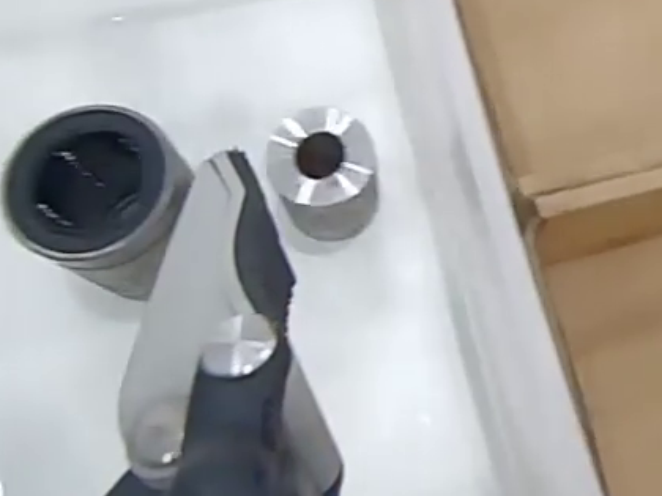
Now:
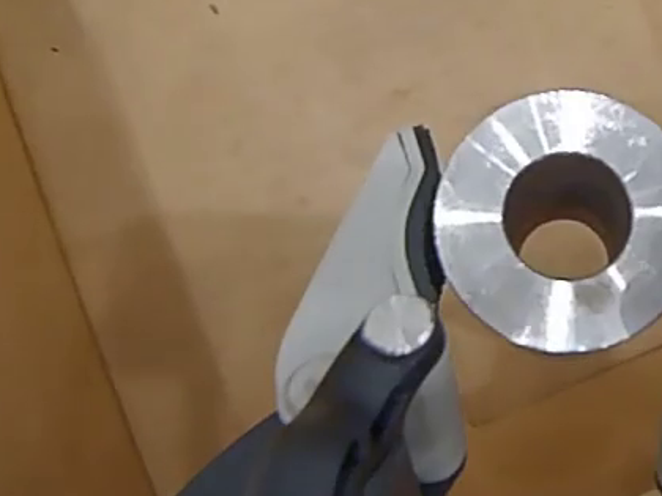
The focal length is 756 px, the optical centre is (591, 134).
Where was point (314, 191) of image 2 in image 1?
[572, 57]
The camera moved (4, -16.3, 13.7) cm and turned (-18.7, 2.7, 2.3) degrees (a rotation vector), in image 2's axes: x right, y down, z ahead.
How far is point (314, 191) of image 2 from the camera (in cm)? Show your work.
In image 1: (572, 57)
Lens distortion: small
Without the rotation = (572, 57) rotated by (18.7, -2.7, -2.3) degrees = (524, -210)
Parallax in y = -210 - 191 = -401 px
Pixels from centre = -210 - 134 = -344 px
Depth = (focal length * move down - pixels from centre * move ahead) / parallax = (756 * (-16.3) - (-344) * 13.7) / (-401) = (-12322.8 - (-4712.8)) / (-401) = -7610 / (-401) = 19.0 cm
